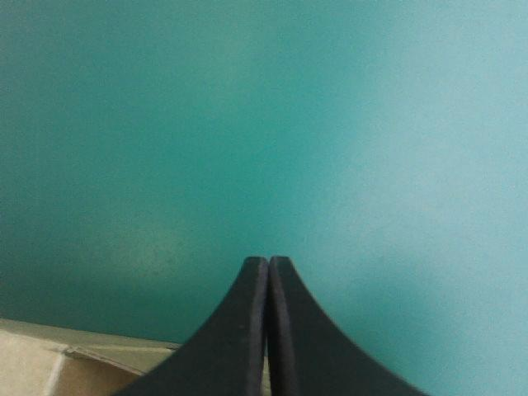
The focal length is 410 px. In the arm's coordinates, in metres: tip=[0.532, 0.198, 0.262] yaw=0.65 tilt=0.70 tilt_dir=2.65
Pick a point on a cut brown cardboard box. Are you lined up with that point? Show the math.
Cut brown cardboard box: at (79, 352)
Where the gripper would land if it went straight down: (345, 289)
Error right in the image ≈ -0.060 m
Error up in the image ≈ -0.021 m
Image right, in the arm's axes = (cos(yaw), sin(yaw)) = (cos(0.65), sin(0.65)) = (0.796, 0.605)
Image up, in the arm's axes = (-sin(yaw), cos(yaw)) = (-0.605, 0.796)
Move = error right * image right + error up * image up = -0.060 * (0.796, 0.605) + (-0.021) * (-0.605, 0.796) = (-0.035, -0.053) m
New position = tip + move = (0.532, 0.198) + (-0.035, -0.053) = (0.497, 0.145) m
Distance to move = sqrt((-0.035)^2 + (-0.053)^2) = 0.064 m
Lined up (within 0.02 m)? 0.064 >= 0.02, so no
